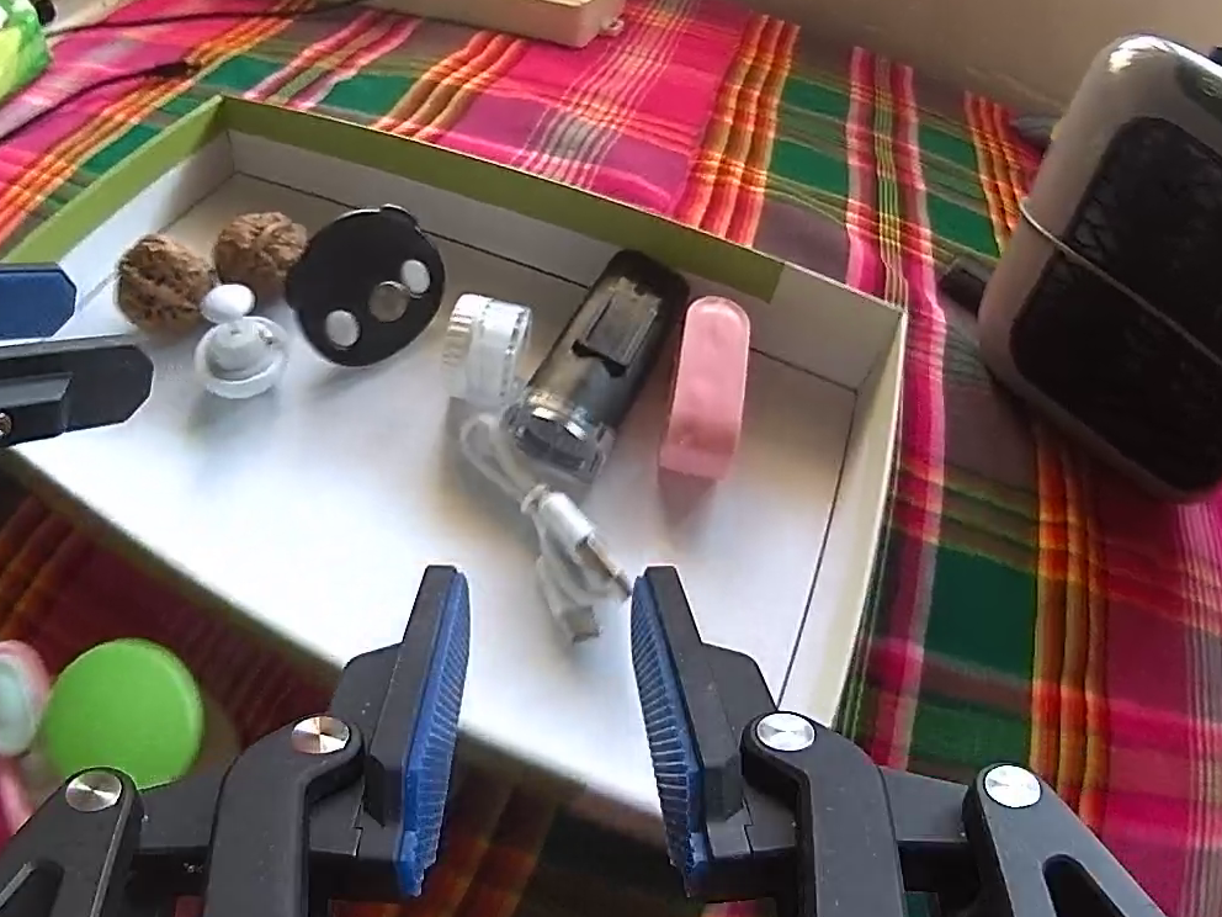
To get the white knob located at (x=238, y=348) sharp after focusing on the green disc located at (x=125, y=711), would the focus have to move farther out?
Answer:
yes
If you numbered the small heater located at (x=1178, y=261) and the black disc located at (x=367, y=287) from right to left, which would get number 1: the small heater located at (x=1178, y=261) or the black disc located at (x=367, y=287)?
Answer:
the small heater
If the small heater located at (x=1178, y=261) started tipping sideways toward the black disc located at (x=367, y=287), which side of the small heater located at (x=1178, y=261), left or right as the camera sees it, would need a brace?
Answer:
left
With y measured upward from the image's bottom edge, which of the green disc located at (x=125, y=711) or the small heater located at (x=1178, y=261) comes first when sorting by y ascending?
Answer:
the green disc
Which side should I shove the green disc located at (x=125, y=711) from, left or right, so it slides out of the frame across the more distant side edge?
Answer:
left
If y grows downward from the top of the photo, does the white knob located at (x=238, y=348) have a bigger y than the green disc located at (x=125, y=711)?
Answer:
no
